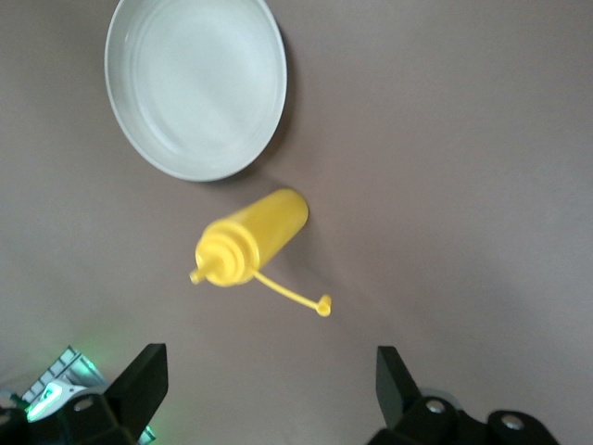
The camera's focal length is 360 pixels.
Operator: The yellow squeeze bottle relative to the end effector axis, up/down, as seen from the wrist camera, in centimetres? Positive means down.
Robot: -4
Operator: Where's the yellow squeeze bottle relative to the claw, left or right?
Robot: left
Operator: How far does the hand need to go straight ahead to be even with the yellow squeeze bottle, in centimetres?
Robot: 8
